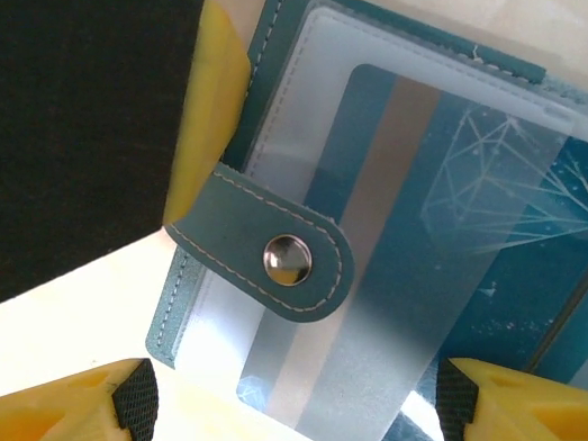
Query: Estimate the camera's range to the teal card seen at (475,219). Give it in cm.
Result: The depth of the teal card seen at (475,219) is 8.7cm.
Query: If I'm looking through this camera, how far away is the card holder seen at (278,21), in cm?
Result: The camera is separated from the card holder seen at (278,21) by 9.6cm.
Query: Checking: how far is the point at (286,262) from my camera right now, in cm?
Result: In this image, the depth of the point at (286,262) is roughly 9.1cm.
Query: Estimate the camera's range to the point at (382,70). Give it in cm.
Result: The point at (382,70) appears at a camera distance of 8.9cm.
